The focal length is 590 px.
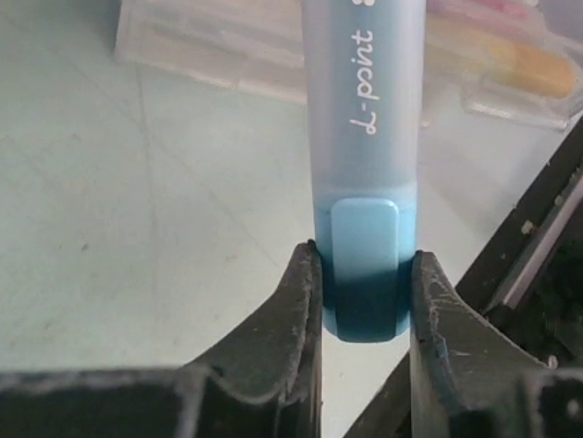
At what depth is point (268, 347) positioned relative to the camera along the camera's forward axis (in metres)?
0.09

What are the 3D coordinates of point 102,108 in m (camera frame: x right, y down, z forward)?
(-0.110, -0.067, 0.371)

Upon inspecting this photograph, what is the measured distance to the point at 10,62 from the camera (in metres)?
0.36

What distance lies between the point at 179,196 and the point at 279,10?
146 millimetres

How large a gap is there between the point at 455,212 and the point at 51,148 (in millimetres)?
268

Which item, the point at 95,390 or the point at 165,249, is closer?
the point at 95,390

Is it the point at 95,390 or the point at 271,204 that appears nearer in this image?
the point at 95,390

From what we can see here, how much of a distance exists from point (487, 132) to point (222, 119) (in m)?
0.23

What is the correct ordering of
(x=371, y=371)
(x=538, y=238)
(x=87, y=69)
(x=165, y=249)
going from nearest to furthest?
1. (x=371, y=371)
2. (x=165, y=249)
3. (x=87, y=69)
4. (x=538, y=238)

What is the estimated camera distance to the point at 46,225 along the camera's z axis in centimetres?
32.8

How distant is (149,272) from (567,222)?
33.0cm

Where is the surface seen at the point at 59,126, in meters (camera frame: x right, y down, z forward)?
(-0.129, -0.053, 0.356)

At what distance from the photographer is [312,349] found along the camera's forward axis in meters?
0.09

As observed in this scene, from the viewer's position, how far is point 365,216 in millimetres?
125

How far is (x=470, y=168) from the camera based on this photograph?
0.46m

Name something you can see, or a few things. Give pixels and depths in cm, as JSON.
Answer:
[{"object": "blue highlighter", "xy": [363, 55], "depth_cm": 10.9}]

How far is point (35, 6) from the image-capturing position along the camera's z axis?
389 mm

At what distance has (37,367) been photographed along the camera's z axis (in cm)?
29.5
